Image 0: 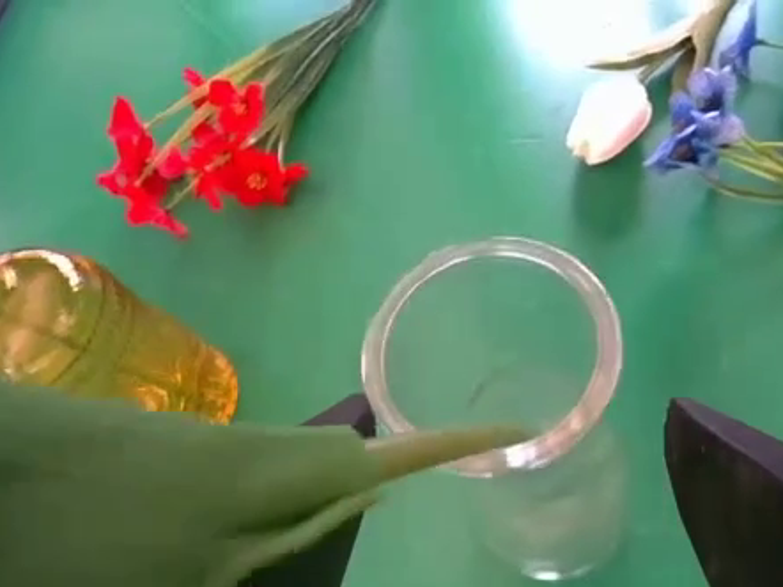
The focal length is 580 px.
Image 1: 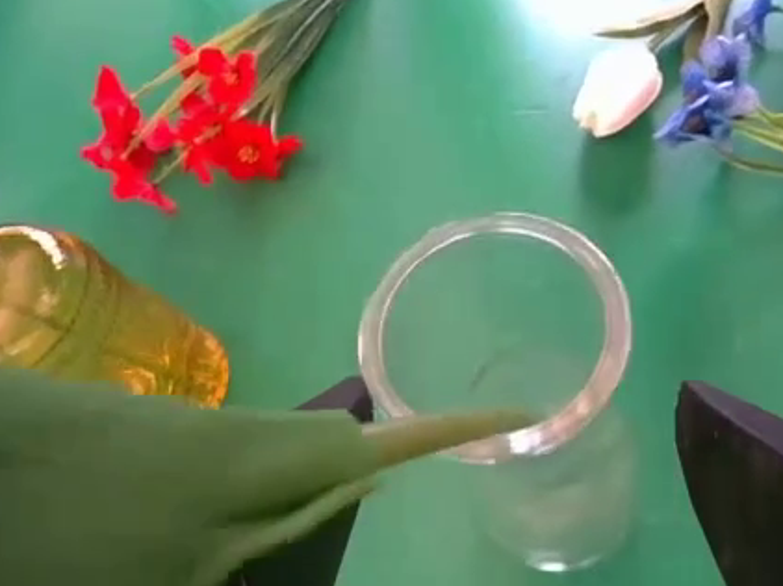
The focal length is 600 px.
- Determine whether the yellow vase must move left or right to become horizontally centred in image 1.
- right
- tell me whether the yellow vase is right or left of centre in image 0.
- left
